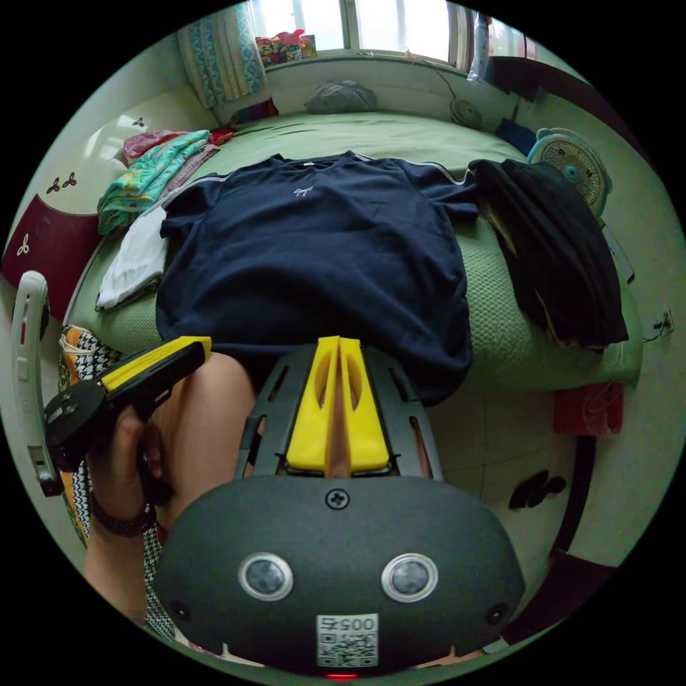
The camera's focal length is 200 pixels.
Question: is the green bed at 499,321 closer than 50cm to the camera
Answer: Yes.

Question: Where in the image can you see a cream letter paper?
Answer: I'd need a view that shows the cream letter paper, and this one doesn't.

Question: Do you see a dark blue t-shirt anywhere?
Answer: Yes.

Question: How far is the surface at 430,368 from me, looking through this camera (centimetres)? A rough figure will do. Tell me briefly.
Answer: It's about 20cm away.

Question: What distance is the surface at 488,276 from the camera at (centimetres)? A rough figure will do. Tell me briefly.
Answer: Its depth is about 22cm.

